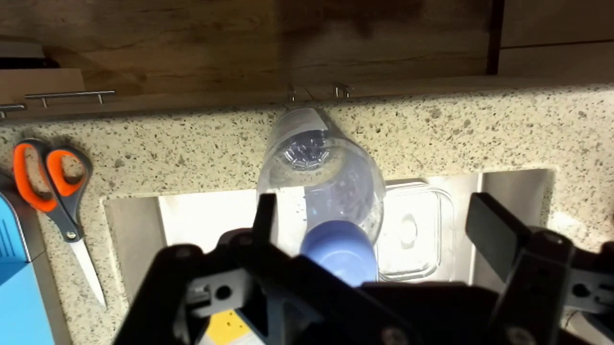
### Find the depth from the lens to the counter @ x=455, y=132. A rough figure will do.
Approximately 15 inches.

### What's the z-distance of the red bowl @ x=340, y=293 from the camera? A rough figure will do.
Not found.

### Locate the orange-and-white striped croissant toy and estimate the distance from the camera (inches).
Can't see any orange-and-white striped croissant toy.

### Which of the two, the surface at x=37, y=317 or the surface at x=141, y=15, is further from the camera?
The surface at x=141, y=15.

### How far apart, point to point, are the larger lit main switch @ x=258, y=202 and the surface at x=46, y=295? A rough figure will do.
Not in this picture.

